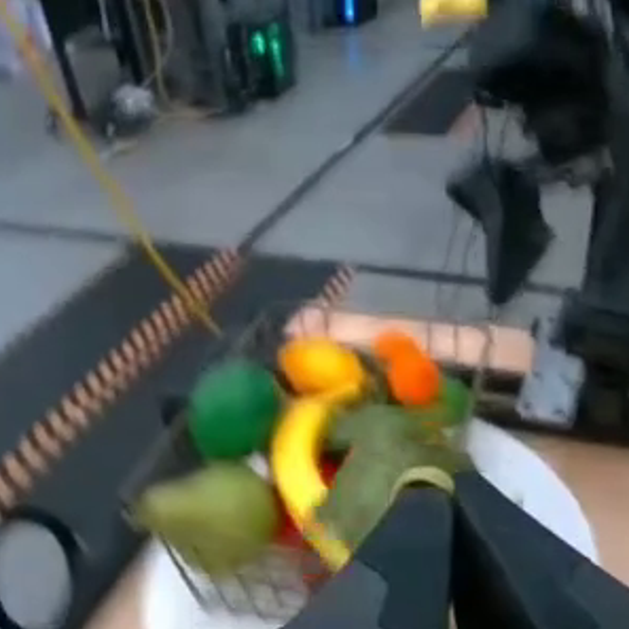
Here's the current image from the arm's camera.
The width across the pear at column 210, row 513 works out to 78 millimeters.
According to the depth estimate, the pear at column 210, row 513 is 469 millimeters from the camera.
